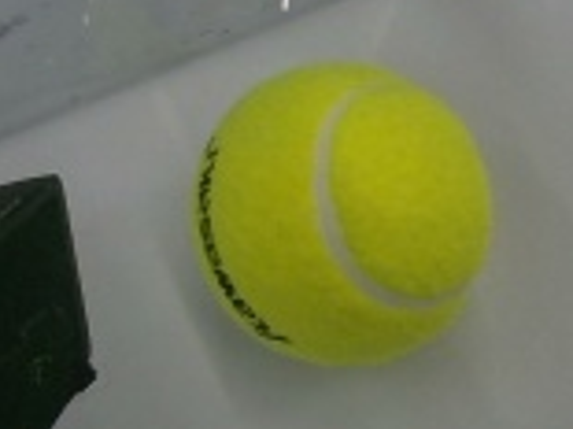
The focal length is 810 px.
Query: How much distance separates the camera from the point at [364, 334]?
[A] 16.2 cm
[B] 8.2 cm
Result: [A]
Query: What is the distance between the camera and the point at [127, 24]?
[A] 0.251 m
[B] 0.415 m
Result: [A]
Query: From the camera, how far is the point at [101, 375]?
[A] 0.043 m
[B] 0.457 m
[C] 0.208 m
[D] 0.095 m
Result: [C]
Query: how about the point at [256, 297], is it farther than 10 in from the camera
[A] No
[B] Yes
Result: [A]
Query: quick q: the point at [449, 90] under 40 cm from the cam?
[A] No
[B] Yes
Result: [B]
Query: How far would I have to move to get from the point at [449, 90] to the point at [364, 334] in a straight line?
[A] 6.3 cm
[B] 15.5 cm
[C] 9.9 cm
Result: [C]
